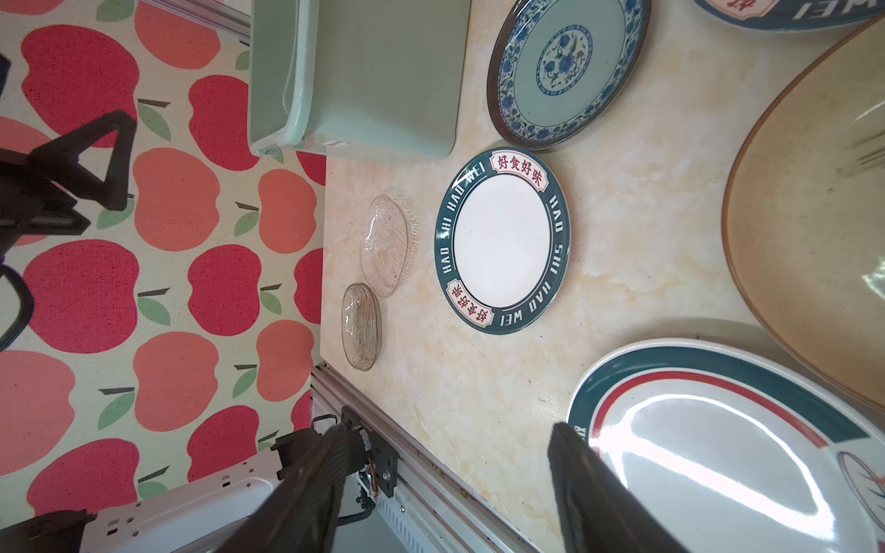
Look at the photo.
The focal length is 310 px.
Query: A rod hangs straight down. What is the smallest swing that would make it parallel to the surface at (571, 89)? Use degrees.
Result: 89
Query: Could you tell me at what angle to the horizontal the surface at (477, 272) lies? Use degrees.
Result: 6
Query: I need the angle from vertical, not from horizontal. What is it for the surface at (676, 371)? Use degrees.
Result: 61
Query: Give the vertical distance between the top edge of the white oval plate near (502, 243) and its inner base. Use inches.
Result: 0.6
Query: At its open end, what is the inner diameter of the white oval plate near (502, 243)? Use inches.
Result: 6.5
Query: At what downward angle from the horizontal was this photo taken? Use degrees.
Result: 40
